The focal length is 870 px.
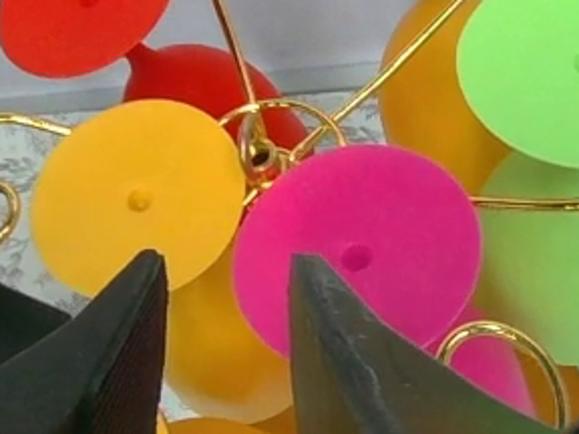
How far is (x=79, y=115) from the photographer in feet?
2.446

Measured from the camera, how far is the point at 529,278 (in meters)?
0.327

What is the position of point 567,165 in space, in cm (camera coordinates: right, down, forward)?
(7.5, -1.4, 24.2)

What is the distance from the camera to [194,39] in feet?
2.230

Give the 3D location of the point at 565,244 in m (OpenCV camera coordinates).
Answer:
(0.095, 0.009, 0.310)

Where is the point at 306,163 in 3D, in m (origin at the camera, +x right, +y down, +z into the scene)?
(0.005, -0.017, 0.279)

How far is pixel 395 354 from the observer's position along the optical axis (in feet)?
0.332

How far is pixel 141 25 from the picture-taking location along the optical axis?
1.001 ft

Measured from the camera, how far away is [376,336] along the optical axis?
0.108m

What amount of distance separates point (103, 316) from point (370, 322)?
34 mm

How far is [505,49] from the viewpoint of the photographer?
0.864 ft

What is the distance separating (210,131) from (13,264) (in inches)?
17.92

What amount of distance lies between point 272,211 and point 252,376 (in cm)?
6.4

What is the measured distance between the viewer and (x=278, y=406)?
1.087 feet

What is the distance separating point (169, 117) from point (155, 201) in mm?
31

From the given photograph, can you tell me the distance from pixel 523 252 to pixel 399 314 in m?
0.086

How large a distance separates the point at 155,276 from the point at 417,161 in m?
0.151

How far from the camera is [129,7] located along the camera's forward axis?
1.015 ft
